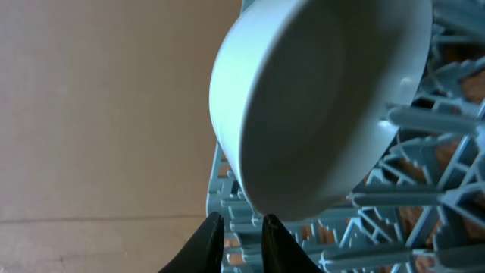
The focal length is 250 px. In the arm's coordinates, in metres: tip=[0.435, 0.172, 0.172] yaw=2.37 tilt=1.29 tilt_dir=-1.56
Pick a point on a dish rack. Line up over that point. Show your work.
Dish rack: at (361, 238)
Going straight down, the gripper lands at: (471, 221)
Gap right in the image ≈ -0.087 m
Gap up in the image ≈ -0.019 m
Image right, in the arm's axes = (cos(yaw), sin(yaw)) = (cos(2.37), sin(2.37)) = (-0.717, 0.697)
Image up, in the arm's axes = (-sin(yaw), cos(yaw)) = (-0.697, -0.717)
Move = gap right × image right + gap up × image up = -0.087 × (-0.717, 0.697) + (-0.019) × (-0.697, -0.717) = (0.076, -0.047) m
New position = tip + move = (0.435, 0.172) + (0.076, -0.047) = (0.511, 0.125) m
Distance to move = √(0.076² + (-0.047)²) = 0.089 m
Already lined up (within 0.02 m)? 0.089 ≥ 0.02, so no
